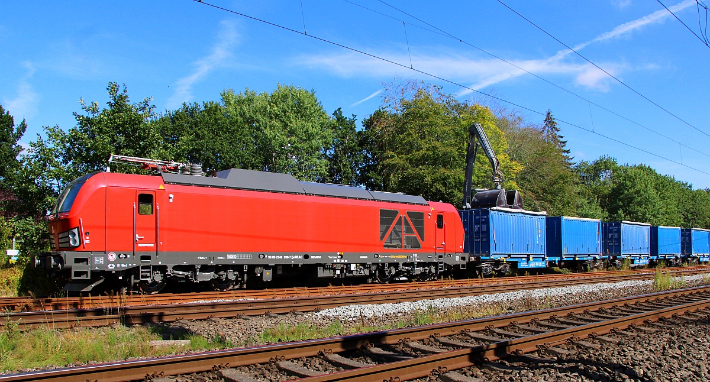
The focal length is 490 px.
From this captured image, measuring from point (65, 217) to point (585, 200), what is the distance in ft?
190

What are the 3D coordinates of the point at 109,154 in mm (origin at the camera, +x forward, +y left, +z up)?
(19766, 9846, 1457)

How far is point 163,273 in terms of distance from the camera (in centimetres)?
1407

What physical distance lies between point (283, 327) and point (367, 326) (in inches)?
77.8

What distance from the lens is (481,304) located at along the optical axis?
13.4 metres

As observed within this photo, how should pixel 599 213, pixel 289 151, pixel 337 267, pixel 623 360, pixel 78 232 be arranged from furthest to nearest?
pixel 599 213
pixel 289 151
pixel 337 267
pixel 78 232
pixel 623 360

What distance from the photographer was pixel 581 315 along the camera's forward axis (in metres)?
10.8

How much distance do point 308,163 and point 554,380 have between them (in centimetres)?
3423

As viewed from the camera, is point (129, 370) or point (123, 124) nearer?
point (129, 370)

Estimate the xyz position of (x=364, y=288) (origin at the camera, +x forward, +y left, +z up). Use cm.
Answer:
(1698, -34, -335)

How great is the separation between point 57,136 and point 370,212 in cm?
1310

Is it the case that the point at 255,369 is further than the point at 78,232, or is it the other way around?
the point at 78,232

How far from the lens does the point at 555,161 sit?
46781mm

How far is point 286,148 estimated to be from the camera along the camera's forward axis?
39.7 meters

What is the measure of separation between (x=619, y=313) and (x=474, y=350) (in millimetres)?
6166

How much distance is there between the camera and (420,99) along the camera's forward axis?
3944cm

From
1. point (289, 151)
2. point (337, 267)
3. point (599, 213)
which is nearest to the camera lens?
point (337, 267)

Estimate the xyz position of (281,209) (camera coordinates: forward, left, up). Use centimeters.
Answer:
(1622, 240, -61)

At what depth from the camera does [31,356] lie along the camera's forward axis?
7.23 m

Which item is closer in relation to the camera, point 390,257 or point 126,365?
point 126,365

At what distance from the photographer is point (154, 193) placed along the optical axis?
13.8 meters

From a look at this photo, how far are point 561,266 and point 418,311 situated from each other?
21266 mm

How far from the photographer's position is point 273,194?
16.2 m
